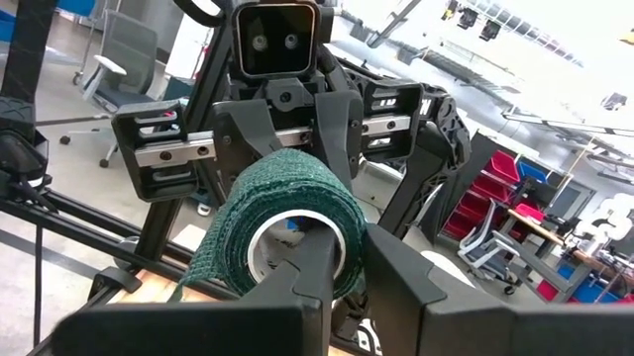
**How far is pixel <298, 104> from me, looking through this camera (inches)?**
7.5 in

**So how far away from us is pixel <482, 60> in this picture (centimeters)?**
442.4 cm

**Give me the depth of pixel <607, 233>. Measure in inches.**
100.9 in

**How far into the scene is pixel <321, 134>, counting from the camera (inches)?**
6.6 in

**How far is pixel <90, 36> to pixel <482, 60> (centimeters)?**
493.2 cm

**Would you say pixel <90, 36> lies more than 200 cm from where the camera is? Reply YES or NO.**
YES

